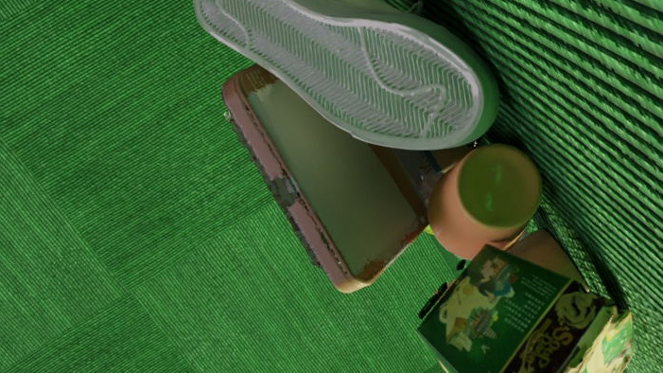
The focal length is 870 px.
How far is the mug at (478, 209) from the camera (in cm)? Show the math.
Opposite edges: (528, 156), (440, 244)
Real size ~ 9.0 cm
Size in the image = sqrt((528 - 440)**2 + (244 - 156)**2) = 124 px
Depth = focal length * real size / size in the image = 870 * 9.0 / 124 = 63.1 cm
